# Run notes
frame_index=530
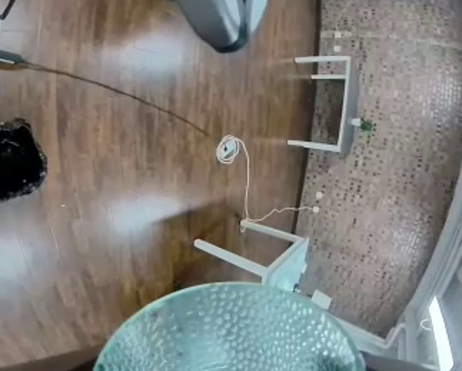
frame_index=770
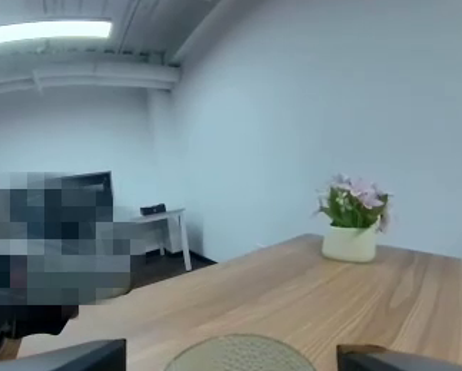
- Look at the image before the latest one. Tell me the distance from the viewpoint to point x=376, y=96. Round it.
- 2.9 meters
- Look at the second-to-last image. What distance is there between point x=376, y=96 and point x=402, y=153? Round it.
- 0.9 meters
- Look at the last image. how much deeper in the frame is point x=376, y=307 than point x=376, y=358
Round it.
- 0.2 meters
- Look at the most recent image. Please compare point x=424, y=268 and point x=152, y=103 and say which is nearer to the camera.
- point x=424, y=268
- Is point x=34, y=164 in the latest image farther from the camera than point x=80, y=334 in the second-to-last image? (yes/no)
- yes
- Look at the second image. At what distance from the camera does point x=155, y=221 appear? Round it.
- 3.1 meters
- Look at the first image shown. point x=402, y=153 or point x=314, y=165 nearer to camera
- point x=402, y=153
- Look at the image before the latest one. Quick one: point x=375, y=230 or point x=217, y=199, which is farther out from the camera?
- point x=375, y=230
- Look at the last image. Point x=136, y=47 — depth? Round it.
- 2.7 meters
